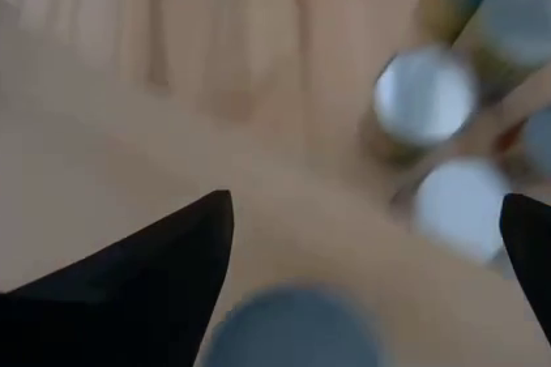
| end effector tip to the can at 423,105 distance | 18.3 centimeters |
